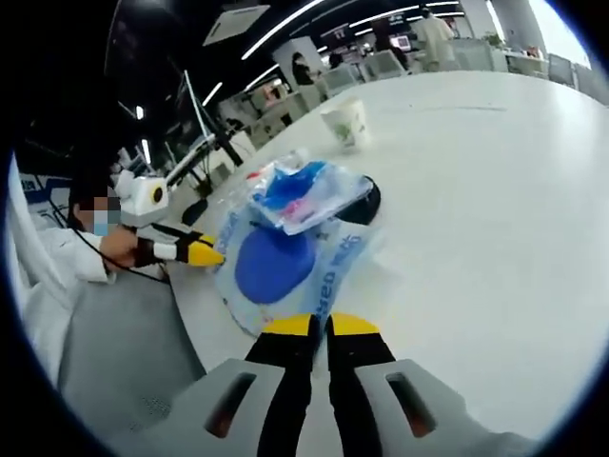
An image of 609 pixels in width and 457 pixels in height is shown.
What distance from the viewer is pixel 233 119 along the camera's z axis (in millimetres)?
4559

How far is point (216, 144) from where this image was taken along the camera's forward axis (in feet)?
2.15

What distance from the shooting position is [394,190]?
20.9 cm

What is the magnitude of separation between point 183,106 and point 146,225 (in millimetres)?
565

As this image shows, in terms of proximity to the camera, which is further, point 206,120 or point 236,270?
point 206,120

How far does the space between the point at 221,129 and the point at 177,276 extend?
22.28 inches

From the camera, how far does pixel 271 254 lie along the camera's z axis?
187mm

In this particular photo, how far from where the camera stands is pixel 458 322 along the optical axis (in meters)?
0.09

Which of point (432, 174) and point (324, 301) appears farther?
point (432, 174)

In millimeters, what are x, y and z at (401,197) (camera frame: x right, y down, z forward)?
(91, -26, 197)

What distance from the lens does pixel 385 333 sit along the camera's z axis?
0.11m

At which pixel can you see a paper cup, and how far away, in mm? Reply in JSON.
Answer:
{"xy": [346, 124], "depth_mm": 279}

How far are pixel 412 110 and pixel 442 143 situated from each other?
7.31 inches

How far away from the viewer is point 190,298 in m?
0.24

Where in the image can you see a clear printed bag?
(286,272)

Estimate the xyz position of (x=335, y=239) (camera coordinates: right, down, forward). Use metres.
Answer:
(0.016, 0.013, 0.153)

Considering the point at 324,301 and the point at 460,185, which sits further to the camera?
the point at 460,185

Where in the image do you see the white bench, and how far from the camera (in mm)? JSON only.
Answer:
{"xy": [476, 210], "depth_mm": 138}

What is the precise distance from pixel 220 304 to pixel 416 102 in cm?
56.2

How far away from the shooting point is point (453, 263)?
12.3 cm
